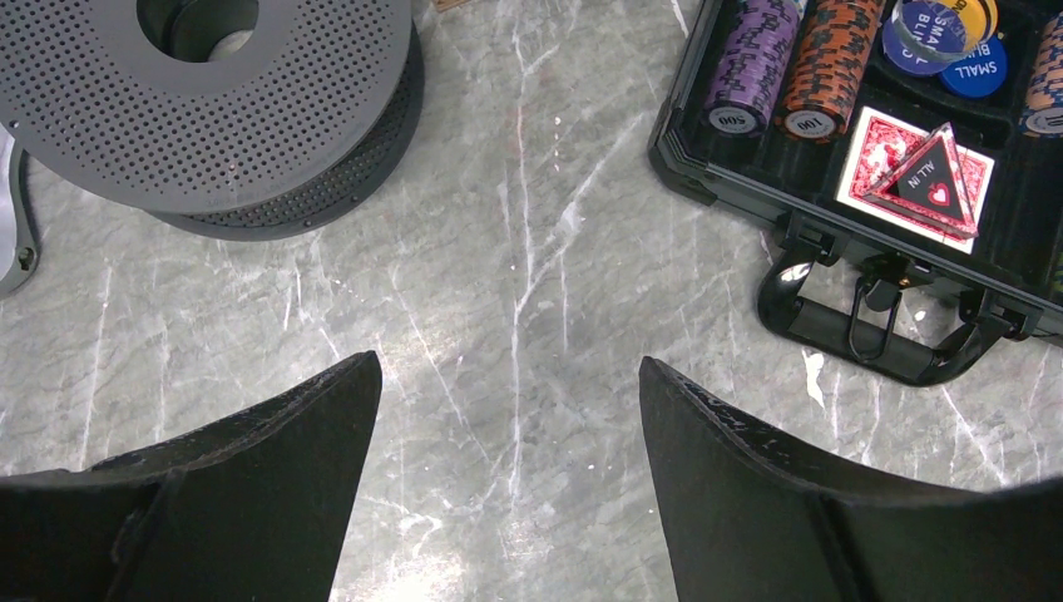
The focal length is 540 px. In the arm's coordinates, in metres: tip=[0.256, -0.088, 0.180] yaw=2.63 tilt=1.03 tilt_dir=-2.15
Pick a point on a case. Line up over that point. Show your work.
Case: pixel (769, 174)
Where the gripper would land: (489, 374)
Offset right in the picture ≈ 0.149 m
Offset up in the picture ≈ 0.109 m
Picture right, in the arm's axes = (cos(yaw), sin(yaw)) = (cos(2.63), sin(2.63)) = (-0.872, 0.490)
Picture up, in the arm's axes = (-sin(yaw), cos(yaw)) = (-0.490, -0.872)
Move = offset right × picture right + offset up × picture up = 0.149 × (-0.872, 0.490) + 0.109 × (-0.490, -0.872) = (-0.183, -0.022) m
Goal = tip + move = (0.256, -0.088) + (-0.183, -0.022) = (0.073, -0.110) m
Length of the move = √((-0.183)² + (-0.022)²) = 0.184 m
Lined up before the move (within 0.02 m)? 0.184 ≥ 0.02, so no
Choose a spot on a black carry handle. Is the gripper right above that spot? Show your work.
Black carry handle: pixel (802, 320)
Where the gripper would land: (489, 374)
Offset right in the picture ≈ 0.182 m
Offset up in the picture ≈ 0.033 m
Picture right, in the arm's axes = (cos(yaw), sin(yaw)) = (cos(2.63), sin(2.63)) = (-0.872, 0.490)
Picture up, in the arm's axes = (-sin(yaw), cos(yaw)) = (-0.490, -0.872)
Move = offset right × picture right + offset up × picture up = 0.182 × (-0.872, 0.490) + 0.033 × (-0.490, -0.872) = (-0.175, 0.060) m
Goal = tip + move = (0.256, -0.088) + (-0.175, 0.060) = (0.081, -0.028) m
Length of the move = √((-0.175)² + 0.060²) = 0.185 m
Lined up (within 0.02 m)? 0.185 ≥ 0.02, so no
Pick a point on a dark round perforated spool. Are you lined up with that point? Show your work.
Dark round perforated spool: pixel (178, 134)
Where the gripper would land: (489, 374)
Offset right in the picture ≈ -0.147 m
Offset up in the picture ≈ 0.105 m
Picture right, in the arm's axes = (cos(yaw), sin(yaw)) = (cos(2.63), sin(2.63)) = (-0.872, 0.490)
Picture up, in the arm's axes = (-sin(yaw), cos(yaw)) = (-0.490, -0.872)
Move = offset right × picture right + offset up × picture up = -0.147 × (-0.872, 0.490) + 0.105 × (-0.490, -0.872) = (0.077, -0.164) m
Goal = tip + move = (0.256, -0.088) + (0.077, -0.164) = (0.333, -0.252) m
Length of the move = √(0.077² + (-0.164)²) = 0.181 m
Lined up (within 0.02 m)? 0.181 ≥ 0.02, so no
